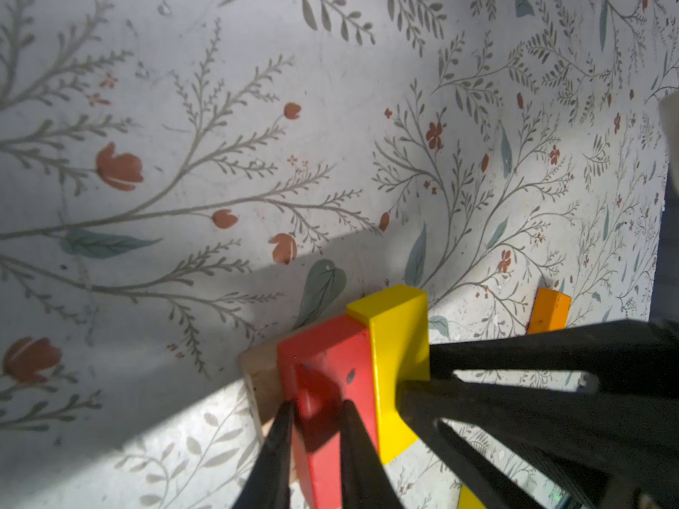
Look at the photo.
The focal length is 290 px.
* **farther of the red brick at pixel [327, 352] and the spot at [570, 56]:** the spot at [570, 56]
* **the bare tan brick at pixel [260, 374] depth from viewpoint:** 9 cm
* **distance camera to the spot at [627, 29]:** 28 cm
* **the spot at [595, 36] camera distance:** 24 cm
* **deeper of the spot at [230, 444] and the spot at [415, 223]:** the spot at [415, 223]
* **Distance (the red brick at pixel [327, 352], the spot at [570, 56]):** 27 cm
